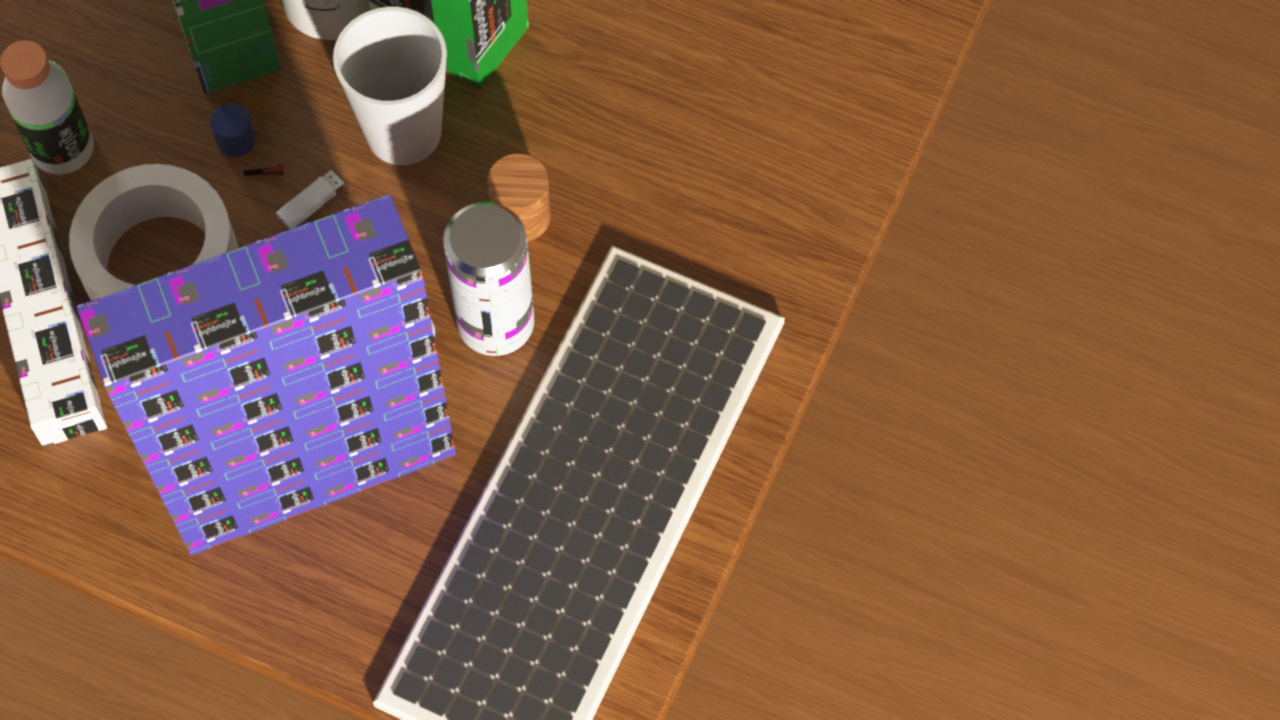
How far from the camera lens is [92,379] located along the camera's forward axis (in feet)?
5.416

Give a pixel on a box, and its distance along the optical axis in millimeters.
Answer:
(277, 373), 1423 millimeters

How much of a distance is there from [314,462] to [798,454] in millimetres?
1077

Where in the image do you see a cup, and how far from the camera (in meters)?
[394, 71], 1.717 meters

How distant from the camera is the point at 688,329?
1.663 metres

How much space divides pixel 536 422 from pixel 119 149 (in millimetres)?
368

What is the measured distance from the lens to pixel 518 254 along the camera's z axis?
5.109 feet

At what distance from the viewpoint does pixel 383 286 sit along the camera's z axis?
1.378m

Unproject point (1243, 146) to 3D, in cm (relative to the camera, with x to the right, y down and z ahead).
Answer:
(66.9, -23.7, 271.6)

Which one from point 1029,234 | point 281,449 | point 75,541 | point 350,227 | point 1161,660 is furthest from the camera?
point 1029,234

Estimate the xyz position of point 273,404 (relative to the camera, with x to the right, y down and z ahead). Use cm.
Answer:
(-21.8, 2.6, 145.9)

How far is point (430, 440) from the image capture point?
1.603 metres

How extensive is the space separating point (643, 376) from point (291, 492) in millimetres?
248

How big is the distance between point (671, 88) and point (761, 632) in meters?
0.880

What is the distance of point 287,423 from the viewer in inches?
58.69

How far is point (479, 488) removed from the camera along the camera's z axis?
1.635 metres

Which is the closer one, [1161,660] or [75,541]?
[75,541]

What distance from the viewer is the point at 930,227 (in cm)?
267.5

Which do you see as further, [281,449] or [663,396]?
[663,396]
